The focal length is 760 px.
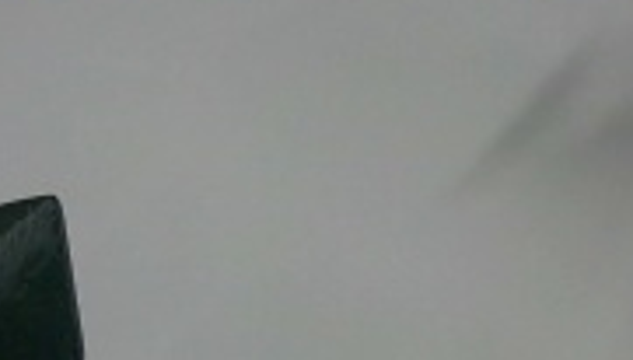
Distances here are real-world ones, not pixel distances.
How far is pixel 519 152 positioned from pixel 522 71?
78mm

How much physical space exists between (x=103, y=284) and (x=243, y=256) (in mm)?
51

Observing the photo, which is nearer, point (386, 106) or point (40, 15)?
point (386, 106)

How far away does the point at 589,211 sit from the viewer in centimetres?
32.6

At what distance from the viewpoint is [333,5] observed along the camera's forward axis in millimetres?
468

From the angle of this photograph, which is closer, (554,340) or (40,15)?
(554,340)

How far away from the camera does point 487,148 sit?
0.360m

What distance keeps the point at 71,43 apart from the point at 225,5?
0.307ft

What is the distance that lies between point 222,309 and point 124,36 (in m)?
0.208

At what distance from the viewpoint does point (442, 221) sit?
31.4 centimetres

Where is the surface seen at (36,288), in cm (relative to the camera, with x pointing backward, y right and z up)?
(-8.4, -3.0, -1.2)

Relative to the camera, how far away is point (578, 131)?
14.82 inches

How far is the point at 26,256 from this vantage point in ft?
0.273

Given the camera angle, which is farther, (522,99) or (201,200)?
(522,99)

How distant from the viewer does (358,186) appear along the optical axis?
1.073ft

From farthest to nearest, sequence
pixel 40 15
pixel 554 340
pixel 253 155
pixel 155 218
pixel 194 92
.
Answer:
pixel 40 15 → pixel 194 92 → pixel 253 155 → pixel 155 218 → pixel 554 340

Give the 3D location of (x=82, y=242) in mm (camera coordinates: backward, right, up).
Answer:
(-293, -88, -24)

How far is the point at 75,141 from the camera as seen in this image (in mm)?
345

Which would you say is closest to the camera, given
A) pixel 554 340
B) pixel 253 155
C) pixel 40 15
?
pixel 554 340

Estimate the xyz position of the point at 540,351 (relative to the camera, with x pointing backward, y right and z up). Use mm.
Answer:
(-261, 80, -61)

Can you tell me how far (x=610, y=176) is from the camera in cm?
34.8

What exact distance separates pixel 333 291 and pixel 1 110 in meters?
0.187

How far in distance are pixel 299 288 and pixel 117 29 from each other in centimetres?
21.9
